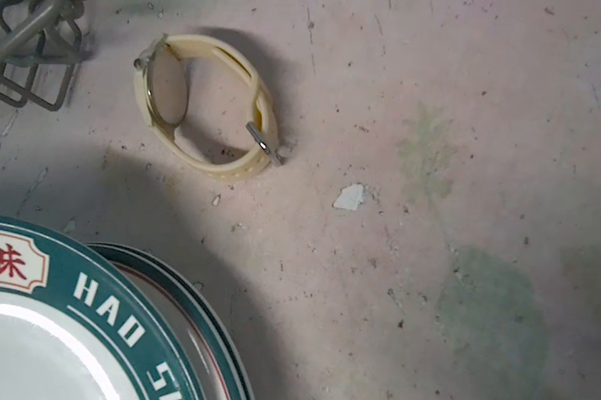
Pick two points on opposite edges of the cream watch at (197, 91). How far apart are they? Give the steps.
Physical size ≈ 6.9 cm
Opposite edges: (154, 42), (264, 168)
Size in pixels = √((264 - 154)² + (168 - 42)²) = 167 px
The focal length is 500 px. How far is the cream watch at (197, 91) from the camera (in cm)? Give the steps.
Depth = focal length × physical size / size in pixels = 500 × 6.9 / 167 = 20.7 cm
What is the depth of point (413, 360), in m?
0.170
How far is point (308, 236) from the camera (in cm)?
19.3
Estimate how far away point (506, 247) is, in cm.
16.3
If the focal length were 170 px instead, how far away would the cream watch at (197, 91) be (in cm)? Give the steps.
Depth = focal length × physical size / size in pixels = 170 × 6.9 / 167 = 7.0 cm
